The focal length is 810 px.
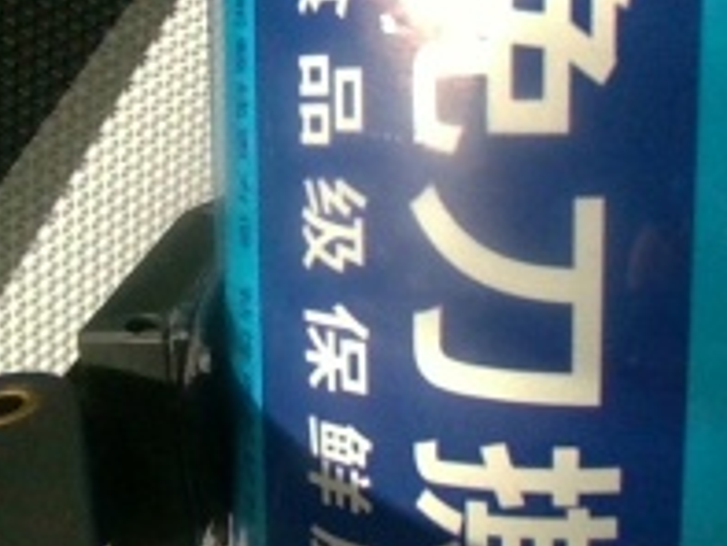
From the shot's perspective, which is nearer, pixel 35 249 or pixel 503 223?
pixel 503 223

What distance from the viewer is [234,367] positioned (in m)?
0.07

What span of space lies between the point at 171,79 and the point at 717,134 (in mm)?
243

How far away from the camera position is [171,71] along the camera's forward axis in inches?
10.72

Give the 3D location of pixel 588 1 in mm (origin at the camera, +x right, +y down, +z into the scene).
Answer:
(15, -18, 50)

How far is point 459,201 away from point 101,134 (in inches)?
9.70

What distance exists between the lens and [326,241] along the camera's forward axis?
0.06 metres

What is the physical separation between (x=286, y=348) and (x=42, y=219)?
0.24 metres

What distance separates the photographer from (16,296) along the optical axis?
28.1 centimetres

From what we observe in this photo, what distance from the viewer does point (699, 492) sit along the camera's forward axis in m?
0.06

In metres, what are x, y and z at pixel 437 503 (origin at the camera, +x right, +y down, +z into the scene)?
(0.006, 0.017, 0.062)

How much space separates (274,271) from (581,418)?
0.084 feet

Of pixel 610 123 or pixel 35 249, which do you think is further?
pixel 35 249

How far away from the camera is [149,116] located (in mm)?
273

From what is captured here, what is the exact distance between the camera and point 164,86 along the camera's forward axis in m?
0.27

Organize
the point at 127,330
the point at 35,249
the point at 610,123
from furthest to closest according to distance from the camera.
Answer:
1. the point at 35,249
2. the point at 127,330
3. the point at 610,123

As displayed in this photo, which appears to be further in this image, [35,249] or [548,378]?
[35,249]

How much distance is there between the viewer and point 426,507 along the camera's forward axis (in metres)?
0.06

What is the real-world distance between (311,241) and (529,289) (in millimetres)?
17

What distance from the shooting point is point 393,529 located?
0.209 feet

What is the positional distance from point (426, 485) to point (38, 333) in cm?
23.8

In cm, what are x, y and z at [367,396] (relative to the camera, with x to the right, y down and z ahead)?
(0.0, 0.9, 6.2)

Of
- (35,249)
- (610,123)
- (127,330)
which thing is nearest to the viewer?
(610,123)
